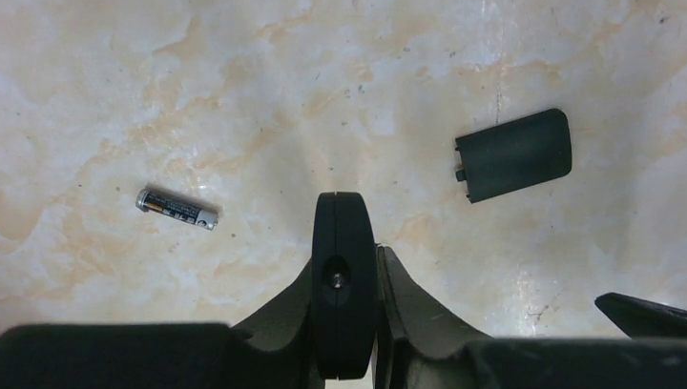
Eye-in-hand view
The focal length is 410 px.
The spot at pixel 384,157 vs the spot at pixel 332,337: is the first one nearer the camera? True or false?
False
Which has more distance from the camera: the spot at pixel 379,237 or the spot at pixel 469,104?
The spot at pixel 379,237
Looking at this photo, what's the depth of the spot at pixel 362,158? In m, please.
~0.221 m
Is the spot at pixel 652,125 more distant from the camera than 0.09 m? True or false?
True
